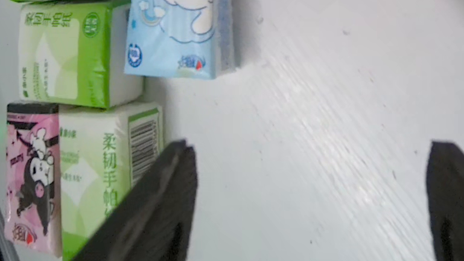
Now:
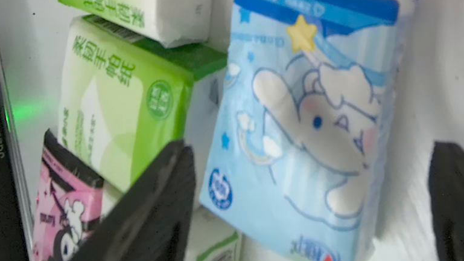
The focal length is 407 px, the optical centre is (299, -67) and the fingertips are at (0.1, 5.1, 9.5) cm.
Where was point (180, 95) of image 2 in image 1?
[104, 16]
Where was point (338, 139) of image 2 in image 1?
out of view
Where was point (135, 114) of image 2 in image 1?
[75, 42]
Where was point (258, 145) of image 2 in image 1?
[151, 14]
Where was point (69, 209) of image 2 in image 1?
[33, 139]
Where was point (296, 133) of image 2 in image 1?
out of view
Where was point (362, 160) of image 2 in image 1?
out of view
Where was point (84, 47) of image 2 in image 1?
[34, 17]
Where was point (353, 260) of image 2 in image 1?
[213, 58]
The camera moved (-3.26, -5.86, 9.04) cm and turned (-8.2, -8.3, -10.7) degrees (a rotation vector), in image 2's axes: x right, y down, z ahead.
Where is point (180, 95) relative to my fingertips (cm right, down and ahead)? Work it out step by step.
In image 1: (104, 16)
Lens distortion: small
With the camera's turn undone = (104, 16) rotated by (8.2, 8.3, 10.7) degrees = (168, -76)
Disparity in y = -76 - 95 = -171 px
Pixels from centre = -76 - (-67) = -9 px
Depth = (focal length * move down - pixels from centre * move ahead) / disparity = (407 * (-5.86) - (-9) * 9.04) / (-171) = (-2385.02 - (-81.36)) / (-171) = -2303.66 / (-171) = 13.5 cm
Right of the camera ≈ -4.0 cm
Down from the camera ≈ 5.0 cm
From the fingertips = (right, down, depth) - fingertips = (-4.0, 5.0, 13.5) - (0.1, 5.1, 9.5) = (-4.1, -0.1, 4.0) cm
Would closing now pinch that exact spot? no
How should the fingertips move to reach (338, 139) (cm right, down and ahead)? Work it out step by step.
In image 1: out of view, so can't triangulate
Estimated depth ≈ 10.5 cm
Right of the camera ≈ 1.0 cm
Down from the camera ≈ 4.9 cm
From the fingertips = (right, down, depth) - fingertips = (1.0, 4.9, 10.5) - (0.1, 5.1, 9.5) = (0.9, -0.2, 1.0) cm
Would closing now pinch that exact spot? maybe
